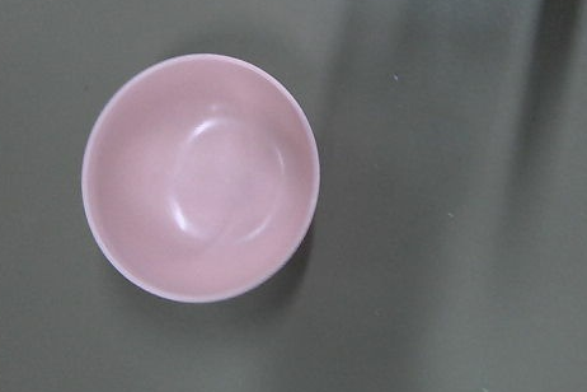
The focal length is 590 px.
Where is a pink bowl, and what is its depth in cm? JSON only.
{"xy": [201, 166], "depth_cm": 37.4}
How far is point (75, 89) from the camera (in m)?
0.398
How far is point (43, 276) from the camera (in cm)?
38.2
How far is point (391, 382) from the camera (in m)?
0.350
